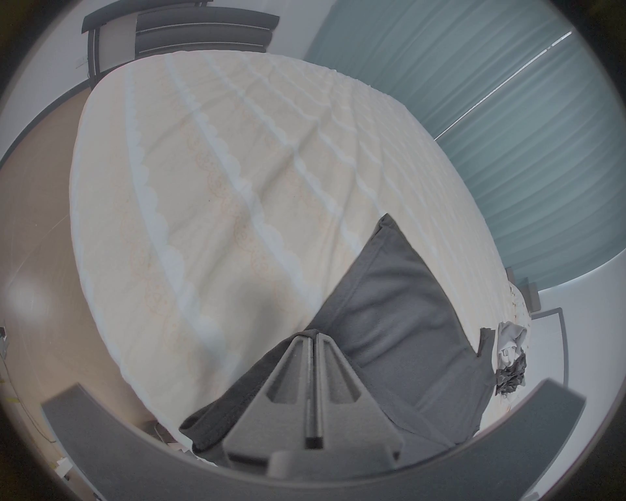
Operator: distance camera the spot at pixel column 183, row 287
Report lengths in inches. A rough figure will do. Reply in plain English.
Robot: 4 in or so.
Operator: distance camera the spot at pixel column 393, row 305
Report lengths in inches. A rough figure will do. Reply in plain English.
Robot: 6 in, roughly.
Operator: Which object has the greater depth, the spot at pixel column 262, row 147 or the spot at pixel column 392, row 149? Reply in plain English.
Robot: The more distant is the spot at pixel column 392, row 149.
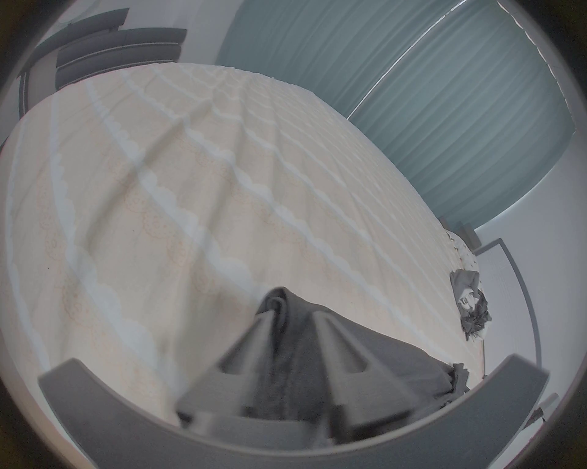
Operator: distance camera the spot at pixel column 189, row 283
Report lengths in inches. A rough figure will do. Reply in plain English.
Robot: 3 in or so.
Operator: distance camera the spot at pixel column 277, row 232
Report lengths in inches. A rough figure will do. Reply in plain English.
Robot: 6 in, roughly.
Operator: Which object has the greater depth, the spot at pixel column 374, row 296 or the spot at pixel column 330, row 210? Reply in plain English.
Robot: The more distant is the spot at pixel column 330, row 210.
